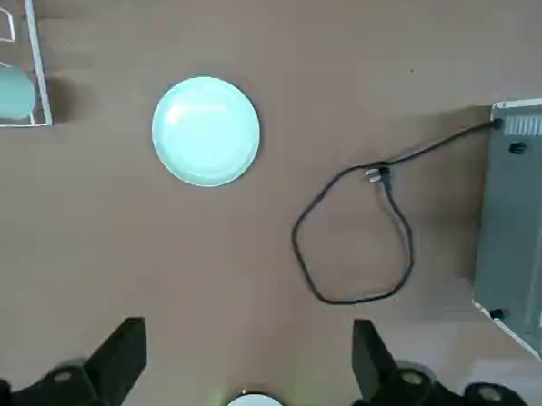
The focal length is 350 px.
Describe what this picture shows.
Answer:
A view from above shows a brownish surface with a round mint-green plate, a looped black cord attached to a grey boxy appliance, part of a white rack with a mint-coloured item, and black gripper parts along the bottom edge.
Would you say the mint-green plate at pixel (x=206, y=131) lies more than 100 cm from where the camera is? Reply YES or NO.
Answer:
NO
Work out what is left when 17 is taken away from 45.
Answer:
28 is left
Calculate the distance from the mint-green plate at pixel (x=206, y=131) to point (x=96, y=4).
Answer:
roughly 26.1 cm
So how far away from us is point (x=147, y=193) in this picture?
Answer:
About 62.5 cm from the camera.
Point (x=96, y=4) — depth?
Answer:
Looks like 56.2 cm.
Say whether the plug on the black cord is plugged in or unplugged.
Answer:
The plug is unplugged, with its prongs exposed.
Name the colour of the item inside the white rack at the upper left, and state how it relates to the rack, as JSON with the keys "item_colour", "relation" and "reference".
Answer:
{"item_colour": "mint green", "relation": "in", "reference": "white rack"}
